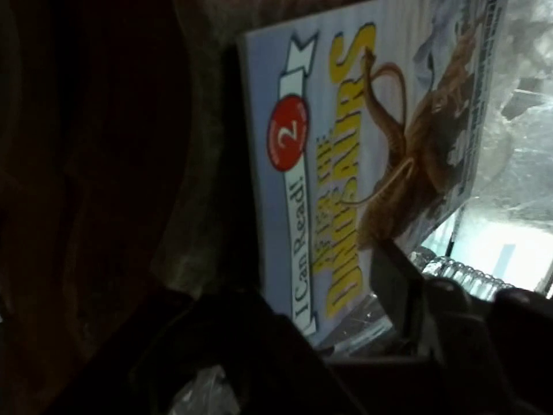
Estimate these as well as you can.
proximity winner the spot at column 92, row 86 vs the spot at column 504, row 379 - the spot at column 504, row 379
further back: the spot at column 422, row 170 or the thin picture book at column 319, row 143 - the spot at column 422, row 170
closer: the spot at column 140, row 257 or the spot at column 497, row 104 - the spot at column 140, row 257
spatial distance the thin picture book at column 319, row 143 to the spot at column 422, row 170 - 11.4 cm
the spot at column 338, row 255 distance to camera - 21.6 cm
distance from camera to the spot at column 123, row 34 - 19.3 cm
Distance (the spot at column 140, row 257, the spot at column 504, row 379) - 17.5 cm
